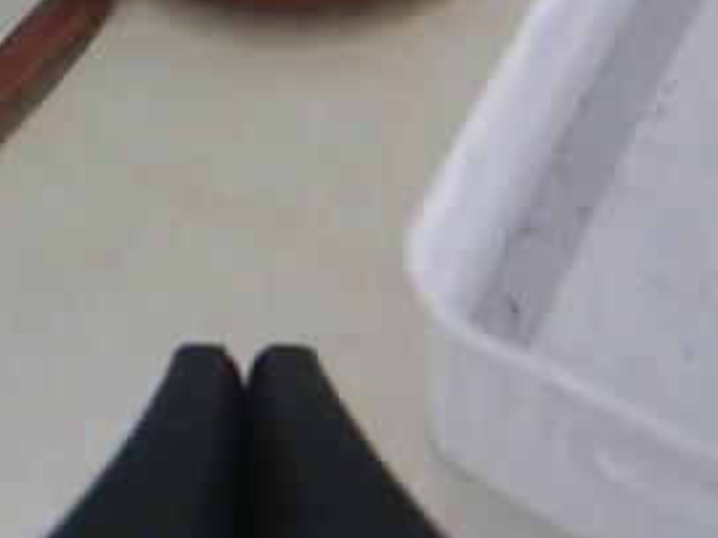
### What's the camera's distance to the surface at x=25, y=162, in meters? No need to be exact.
The camera is 0.34 m from the surface at x=25, y=162.

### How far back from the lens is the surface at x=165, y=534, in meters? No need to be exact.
Approximately 0.09 m.

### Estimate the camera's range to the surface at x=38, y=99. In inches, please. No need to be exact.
About 14 in.

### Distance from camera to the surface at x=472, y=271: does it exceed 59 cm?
No.

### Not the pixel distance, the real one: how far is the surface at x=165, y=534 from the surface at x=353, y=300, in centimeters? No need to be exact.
My estimate is 24 cm.

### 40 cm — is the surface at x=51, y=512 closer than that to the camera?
Yes.

